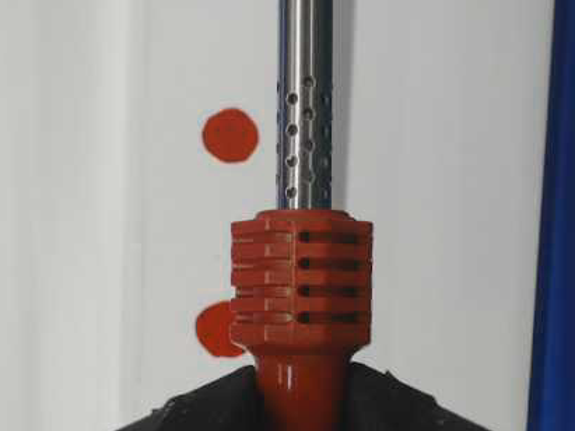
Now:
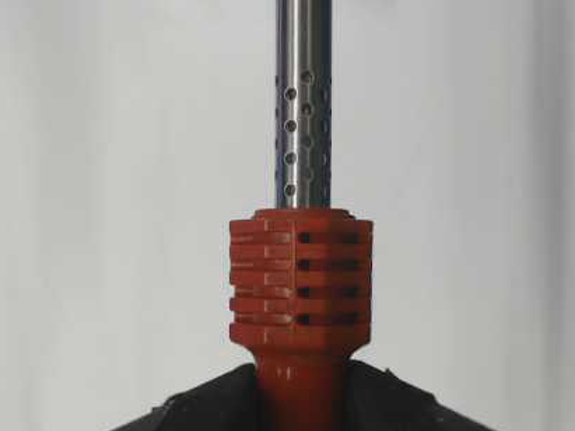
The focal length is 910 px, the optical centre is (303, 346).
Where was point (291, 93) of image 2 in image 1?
moved
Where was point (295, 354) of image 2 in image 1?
moved
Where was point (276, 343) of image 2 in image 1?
moved
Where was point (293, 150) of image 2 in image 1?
moved
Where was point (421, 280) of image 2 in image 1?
out of view
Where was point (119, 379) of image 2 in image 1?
out of view
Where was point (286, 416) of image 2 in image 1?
moved
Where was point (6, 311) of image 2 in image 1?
out of view
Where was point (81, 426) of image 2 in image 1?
out of view
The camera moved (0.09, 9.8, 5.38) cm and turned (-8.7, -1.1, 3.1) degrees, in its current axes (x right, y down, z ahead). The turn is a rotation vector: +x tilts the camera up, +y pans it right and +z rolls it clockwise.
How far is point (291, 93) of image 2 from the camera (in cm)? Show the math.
Same point in image 1: it moved, so can't triangulate
Depth: about 15.0 cm
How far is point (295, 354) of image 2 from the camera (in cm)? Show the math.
Same point in image 1: it moved, so can't triangulate
Depth: about 15.0 cm
